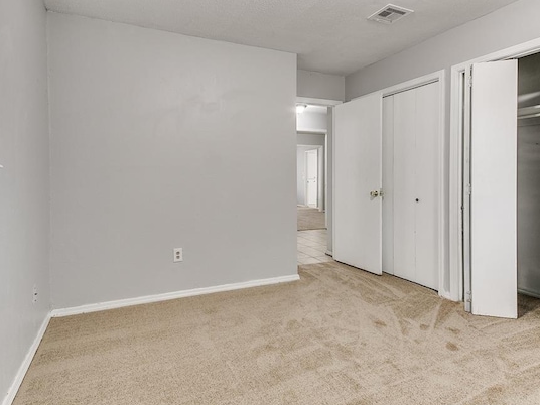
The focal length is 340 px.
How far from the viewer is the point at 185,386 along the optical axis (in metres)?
1.79

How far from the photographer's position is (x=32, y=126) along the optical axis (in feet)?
7.21

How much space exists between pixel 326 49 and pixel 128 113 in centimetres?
206

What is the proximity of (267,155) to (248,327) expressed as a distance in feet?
5.69

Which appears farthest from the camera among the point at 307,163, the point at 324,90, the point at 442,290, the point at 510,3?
the point at 307,163

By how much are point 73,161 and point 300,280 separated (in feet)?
7.88

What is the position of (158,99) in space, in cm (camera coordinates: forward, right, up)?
(302, -99, 92)

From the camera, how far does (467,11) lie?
103 inches

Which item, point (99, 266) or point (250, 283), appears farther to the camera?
point (250, 283)

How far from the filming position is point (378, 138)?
3701 millimetres

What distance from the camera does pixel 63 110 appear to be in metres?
2.72

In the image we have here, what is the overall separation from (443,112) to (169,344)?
9.69 ft

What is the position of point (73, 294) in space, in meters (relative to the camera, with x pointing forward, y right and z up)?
(2.81, -1.60, -0.75)

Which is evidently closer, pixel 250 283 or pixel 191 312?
pixel 191 312

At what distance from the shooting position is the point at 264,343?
2.24 meters

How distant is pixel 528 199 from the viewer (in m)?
3.12

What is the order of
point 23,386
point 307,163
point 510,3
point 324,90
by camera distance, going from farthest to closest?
point 307,163 → point 324,90 → point 510,3 → point 23,386

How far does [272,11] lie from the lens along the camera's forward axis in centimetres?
266

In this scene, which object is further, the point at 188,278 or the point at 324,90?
the point at 324,90

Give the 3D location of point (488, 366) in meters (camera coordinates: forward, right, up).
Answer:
(1.88, 1.24, -0.93)

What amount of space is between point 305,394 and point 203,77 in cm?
273

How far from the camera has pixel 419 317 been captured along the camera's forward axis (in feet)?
8.54

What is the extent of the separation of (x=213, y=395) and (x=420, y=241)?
2566 mm
